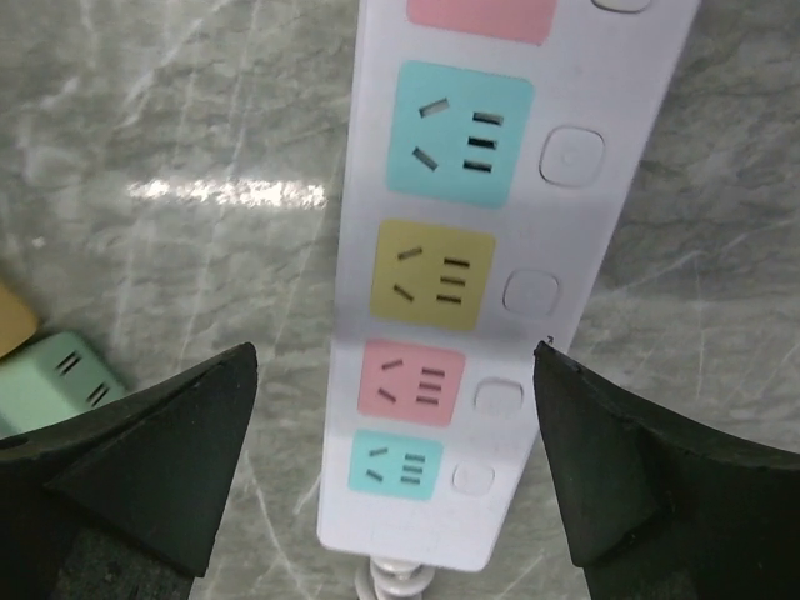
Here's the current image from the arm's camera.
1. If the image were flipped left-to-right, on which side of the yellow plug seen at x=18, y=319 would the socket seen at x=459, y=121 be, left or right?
left
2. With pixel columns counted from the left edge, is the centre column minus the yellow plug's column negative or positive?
positive
